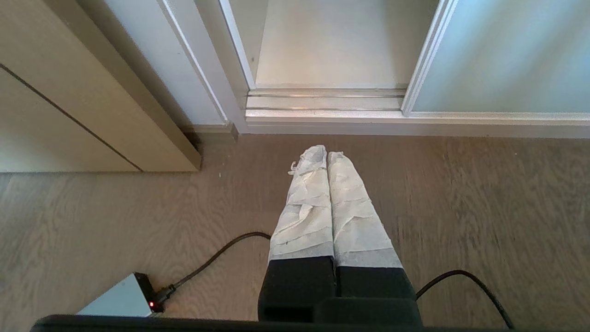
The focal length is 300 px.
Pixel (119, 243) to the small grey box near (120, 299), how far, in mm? 157 millimetres
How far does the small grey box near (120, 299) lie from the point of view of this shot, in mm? 629 millimetres
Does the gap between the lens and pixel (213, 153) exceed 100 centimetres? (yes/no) No
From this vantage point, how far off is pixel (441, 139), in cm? 80.7 centimetres
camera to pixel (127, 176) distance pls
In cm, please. 81.8 centimetres
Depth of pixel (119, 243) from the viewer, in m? 0.738 metres
